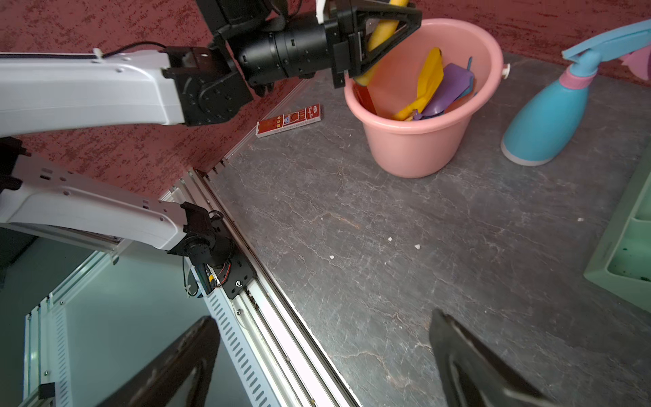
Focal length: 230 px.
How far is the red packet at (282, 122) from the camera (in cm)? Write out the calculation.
Actual size ≈ 19.2 cm
Edges: (256, 130), (320, 111)
Apparent size = √((320 − 256)² + (130 − 111)²) = 67 px
Distance = focal length × actual size / apparent size = 230 × 19.2 / 67 = 65.9 cm
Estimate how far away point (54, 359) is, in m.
0.54
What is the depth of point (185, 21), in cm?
50.5
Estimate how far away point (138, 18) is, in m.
0.46
